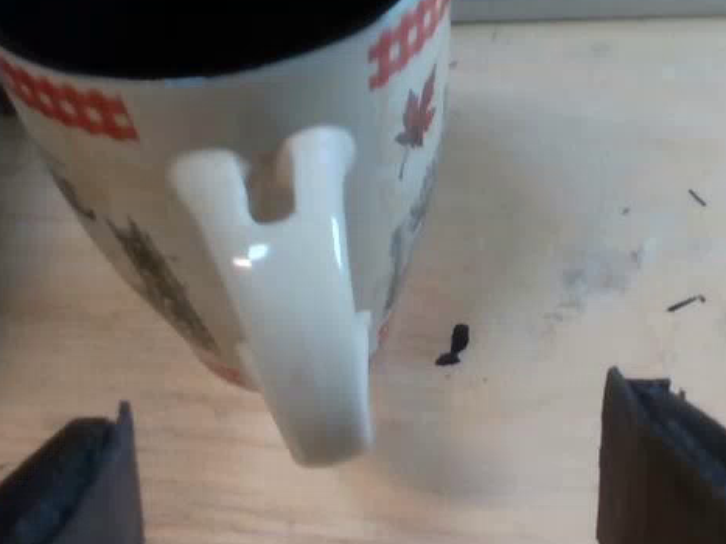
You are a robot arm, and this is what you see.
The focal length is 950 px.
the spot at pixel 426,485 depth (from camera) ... 20.1 centimetres
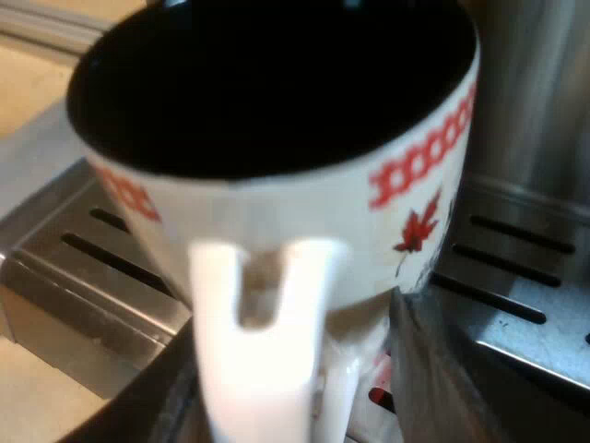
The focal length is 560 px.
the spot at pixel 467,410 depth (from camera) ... 8.3 centimetres
